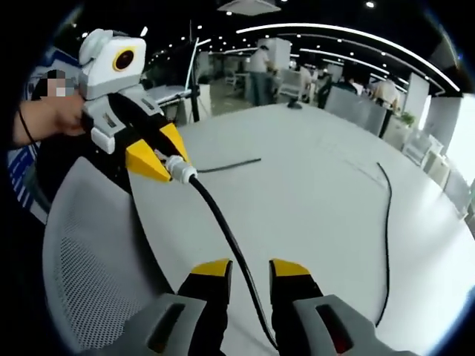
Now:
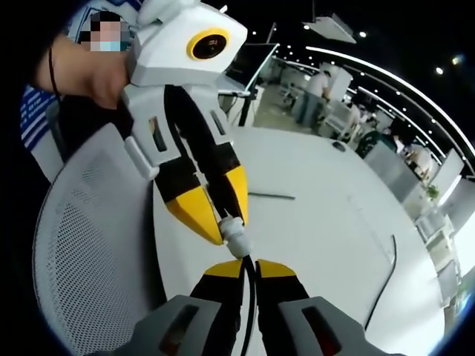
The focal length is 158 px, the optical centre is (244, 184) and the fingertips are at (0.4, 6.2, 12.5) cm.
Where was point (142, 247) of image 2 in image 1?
[138, 247]
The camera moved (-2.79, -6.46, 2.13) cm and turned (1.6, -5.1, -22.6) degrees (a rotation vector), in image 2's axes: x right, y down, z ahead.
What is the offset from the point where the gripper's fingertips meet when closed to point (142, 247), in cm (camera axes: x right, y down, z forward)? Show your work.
In image 1: (138, 247)
Lens distortion: too large to triangulate
Depth ≈ 22.0 cm
Right of the camera ≈ -18.0 cm
Down from the camera ≈ 11.1 cm
Offset = (right, down, depth) - fingertips = (-18.0, 11.1, 22.0) - (0.4, 6.2, 12.5) = (-18.4, 4.9, 9.5) cm
Would the fingertips close on that exact spot? no
